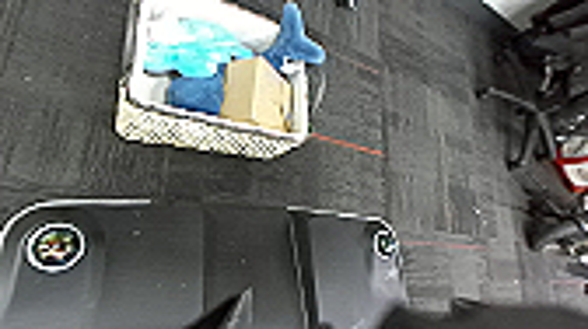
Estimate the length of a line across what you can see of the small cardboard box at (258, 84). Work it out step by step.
Actual size ≈ 13.8 cm
Opposite edges: (254, 125), (261, 58)
Size in the image = √((261 − 254)² + (125 − 58)²) = 67 px
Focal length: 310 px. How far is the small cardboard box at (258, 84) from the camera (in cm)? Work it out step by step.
Distance from the camera = focal length × actual size ÷ size in the image = 310 × 13.8 ÷ 67 = 63.9 cm
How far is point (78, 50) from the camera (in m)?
0.66
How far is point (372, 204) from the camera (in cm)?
104.5
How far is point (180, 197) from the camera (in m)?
0.72
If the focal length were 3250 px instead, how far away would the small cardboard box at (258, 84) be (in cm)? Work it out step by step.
Distance from the camera = focal length × actual size ÷ size in the image = 3250 × 13.8 ÷ 67 = 669.4 cm
